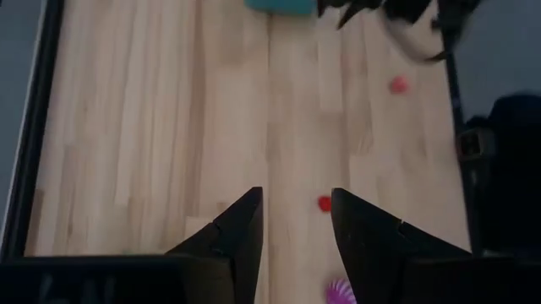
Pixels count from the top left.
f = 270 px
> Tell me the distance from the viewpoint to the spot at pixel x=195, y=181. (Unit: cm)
45.9 centimetres
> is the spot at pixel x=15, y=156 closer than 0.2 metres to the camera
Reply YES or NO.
NO
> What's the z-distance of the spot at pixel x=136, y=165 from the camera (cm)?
46.1 centimetres
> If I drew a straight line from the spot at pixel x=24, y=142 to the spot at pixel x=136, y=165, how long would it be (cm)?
18.4 centimetres
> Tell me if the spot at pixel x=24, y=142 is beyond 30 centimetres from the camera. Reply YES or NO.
YES
